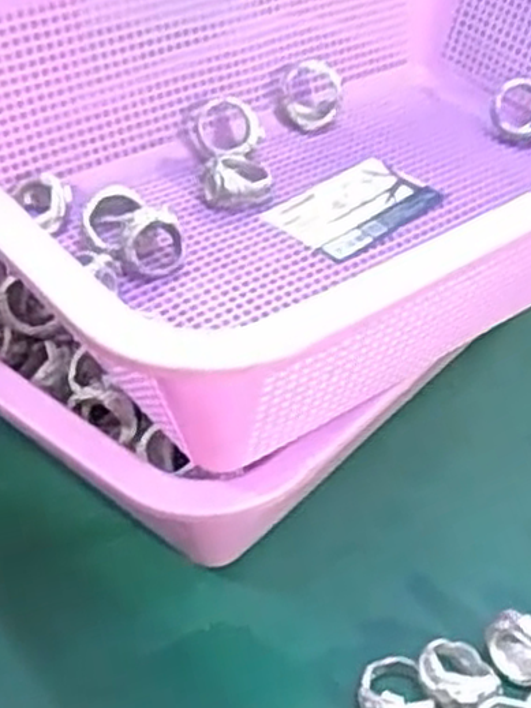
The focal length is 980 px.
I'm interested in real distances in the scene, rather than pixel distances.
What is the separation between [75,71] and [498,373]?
0.231 m

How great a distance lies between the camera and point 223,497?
29.4 centimetres

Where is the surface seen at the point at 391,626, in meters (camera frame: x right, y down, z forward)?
(0.046, 0.100, 0.355)

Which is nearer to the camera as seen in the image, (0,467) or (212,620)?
(212,620)

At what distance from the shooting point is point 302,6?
0.468 m

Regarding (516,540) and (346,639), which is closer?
(346,639)

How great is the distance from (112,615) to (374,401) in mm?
127

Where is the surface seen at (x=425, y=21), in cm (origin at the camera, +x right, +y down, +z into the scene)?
(8.0, -16.5, 48.6)

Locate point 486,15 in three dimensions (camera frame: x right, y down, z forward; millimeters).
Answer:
(106, -161, 466)

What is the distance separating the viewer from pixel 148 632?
35.3 centimetres

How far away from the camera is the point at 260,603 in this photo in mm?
363

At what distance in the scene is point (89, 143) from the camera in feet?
1.603

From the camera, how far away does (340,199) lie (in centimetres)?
40.6

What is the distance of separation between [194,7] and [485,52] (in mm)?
143

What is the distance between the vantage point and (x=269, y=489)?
29.9cm

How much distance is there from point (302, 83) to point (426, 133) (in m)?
0.066

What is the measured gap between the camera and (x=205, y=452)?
287 millimetres

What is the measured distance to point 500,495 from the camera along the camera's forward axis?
1.330 ft

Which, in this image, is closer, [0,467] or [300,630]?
[300,630]

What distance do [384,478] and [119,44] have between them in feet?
0.713

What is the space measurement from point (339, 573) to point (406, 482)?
5.3 cm
